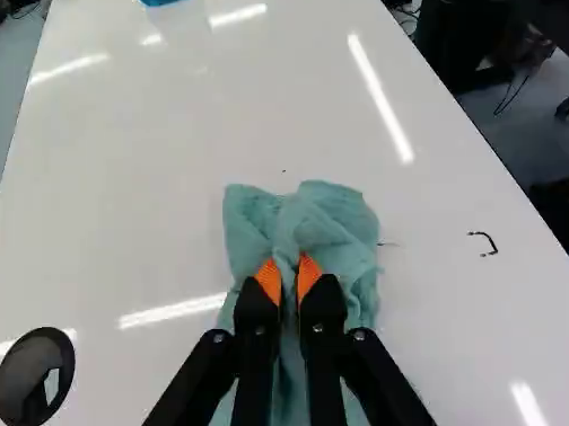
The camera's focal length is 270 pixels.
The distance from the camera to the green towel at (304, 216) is 17.9 cm.
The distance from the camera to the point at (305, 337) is 12.5 cm.
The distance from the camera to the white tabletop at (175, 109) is 37.6 cm.
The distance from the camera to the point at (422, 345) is 21.4 cm.
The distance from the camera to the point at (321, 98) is 34.9 cm.
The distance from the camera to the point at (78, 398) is 23.1 cm.
